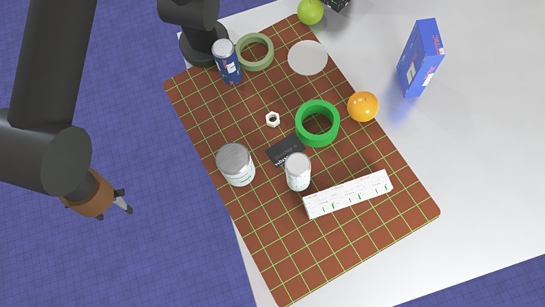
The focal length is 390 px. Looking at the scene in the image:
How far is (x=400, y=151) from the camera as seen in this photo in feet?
3.037

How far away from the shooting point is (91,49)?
6.739 ft

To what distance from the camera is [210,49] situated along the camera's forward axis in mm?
1009

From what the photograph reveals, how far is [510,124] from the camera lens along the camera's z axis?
0.928m

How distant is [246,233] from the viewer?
2.909 ft

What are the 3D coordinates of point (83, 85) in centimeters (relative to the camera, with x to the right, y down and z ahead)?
(-96.3, -34.9, 198.7)

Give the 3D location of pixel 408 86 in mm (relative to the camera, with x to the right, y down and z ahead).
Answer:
(318, -157, 923)

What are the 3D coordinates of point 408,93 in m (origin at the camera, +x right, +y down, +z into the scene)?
(0.326, -0.143, 0.945)

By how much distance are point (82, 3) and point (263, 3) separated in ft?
5.500

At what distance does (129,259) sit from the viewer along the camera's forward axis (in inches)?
66.47

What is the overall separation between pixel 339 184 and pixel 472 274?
0.332 m

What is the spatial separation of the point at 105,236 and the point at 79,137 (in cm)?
133.4

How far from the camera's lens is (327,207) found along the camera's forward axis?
85.5 cm

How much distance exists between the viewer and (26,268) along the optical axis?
1707 millimetres

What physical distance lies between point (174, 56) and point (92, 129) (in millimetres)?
543

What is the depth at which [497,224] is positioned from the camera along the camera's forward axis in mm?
858

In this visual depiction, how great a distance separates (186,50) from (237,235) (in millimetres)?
491

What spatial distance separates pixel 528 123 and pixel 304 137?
1.726ft
